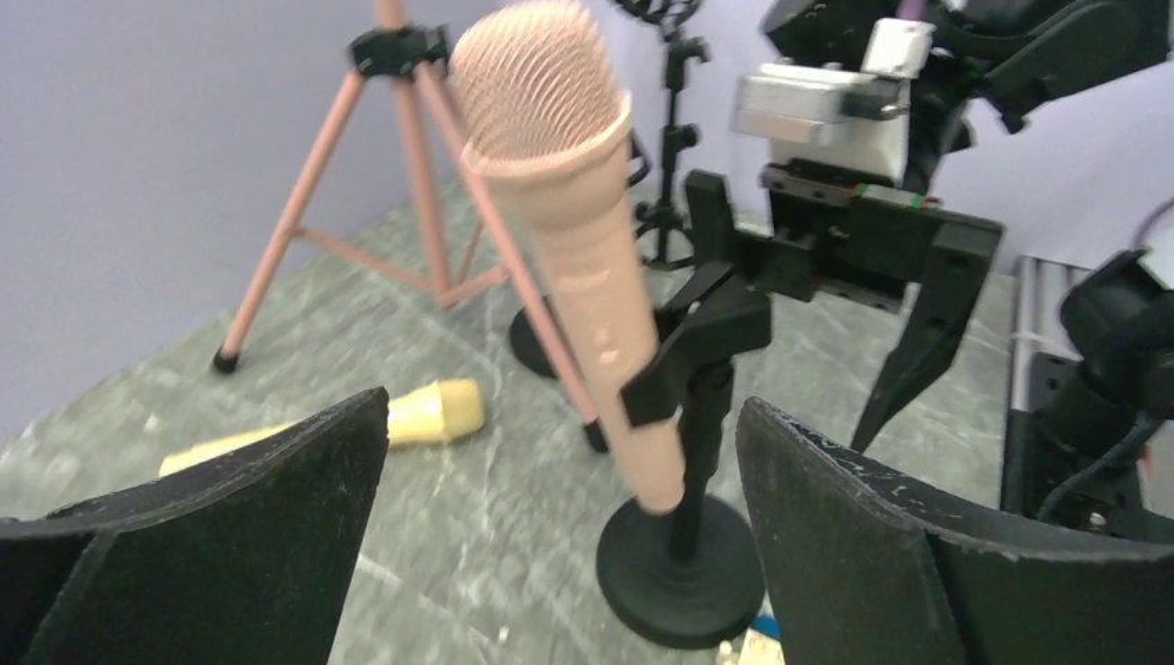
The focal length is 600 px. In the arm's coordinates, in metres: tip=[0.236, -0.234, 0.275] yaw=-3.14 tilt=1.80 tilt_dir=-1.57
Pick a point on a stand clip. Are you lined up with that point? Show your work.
Stand clip: at (389, 51)
Going straight down, the gripper lands: below the picture
Error right in the picture ~ -0.131 m
Error up in the picture ~ 0.331 m
Picture right, in the arm's axes = (cos(yaw), sin(yaw)) = (cos(-3.14), sin(-3.14)) = (-1.000, -0.002)
Picture up, in the arm's axes = (-sin(yaw), cos(yaw)) = (0.002, -1.000)
Move = error right * picture right + error up * picture up = -0.131 * (-1.000, -0.002) + 0.331 * (0.002, -1.000) = (0.132, -0.331) m
New position = tip + move = (0.236, -0.234) + (0.132, -0.331) = (0.368, -0.565) m
Distance to move = sqrt(0.132**2 + (-0.331)**2) = 0.356 m
Lined up (within 0.02 m)? 0.356 >= 0.02, so no
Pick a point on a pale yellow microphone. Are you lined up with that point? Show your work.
Pale yellow microphone: at (438, 414)
Going straight down, the gripper lands: below the picture
Error right in the picture ~ -0.113 m
Error up in the picture ~ 0.210 m
Picture right, in the arm's axes = (cos(yaw), sin(yaw)) = (cos(-3.14), sin(-3.14)) = (-1.000, -0.002)
Picture up, in the arm's axes = (-sin(yaw), cos(yaw)) = (0.002, -1.000)
Move = error right * picture right + error up * picture up = -0.113 * (-1.000, -0.002) + 0.210 * (0.002, -1.000) = (0.113, -0.210) m
New position = tip + move = (0.236, -0.234) + (0.113, -0.210) = (0.349, -0.444) m
Distance to move = sqrt(0.113**2 + (-0.210)**2) = 0.238 m
Lined up (within 0.02 m)? 0.238 >= 0.02, so no
